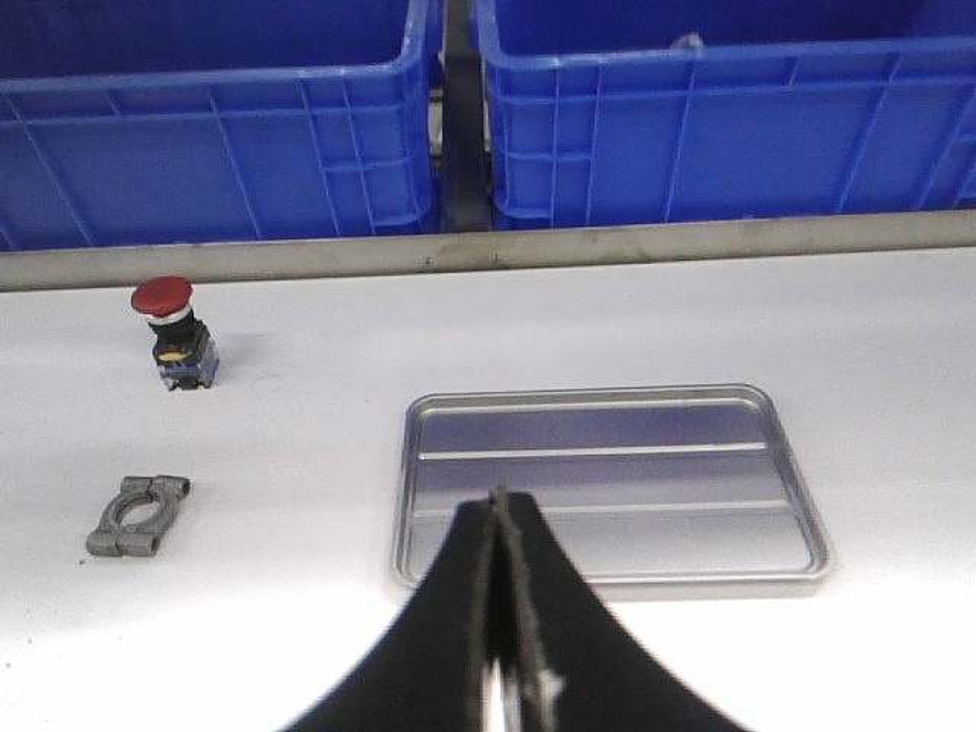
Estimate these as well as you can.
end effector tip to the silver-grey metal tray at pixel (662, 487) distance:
35 cm
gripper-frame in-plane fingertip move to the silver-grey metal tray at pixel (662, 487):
10 cm right, 16 cm down
